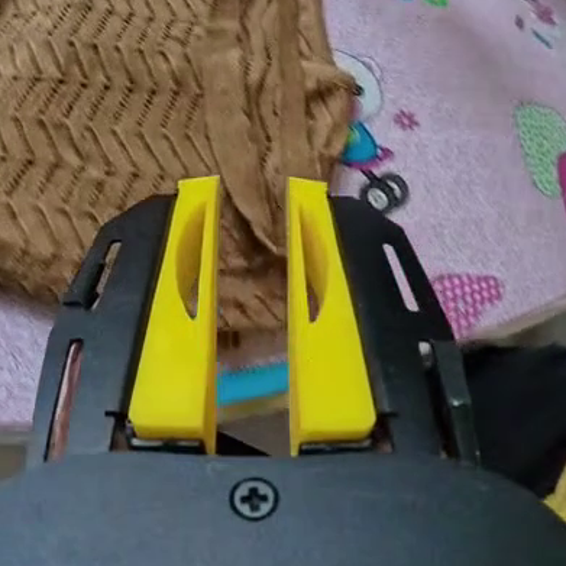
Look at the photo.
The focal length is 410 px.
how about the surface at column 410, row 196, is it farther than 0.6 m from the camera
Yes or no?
No.
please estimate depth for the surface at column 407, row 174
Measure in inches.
13.2 in.
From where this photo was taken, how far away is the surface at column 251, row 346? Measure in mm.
272 mm.
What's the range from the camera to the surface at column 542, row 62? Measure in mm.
455 mm.
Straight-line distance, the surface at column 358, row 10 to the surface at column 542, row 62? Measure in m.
0.324 m.
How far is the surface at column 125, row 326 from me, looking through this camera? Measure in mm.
80 mm.
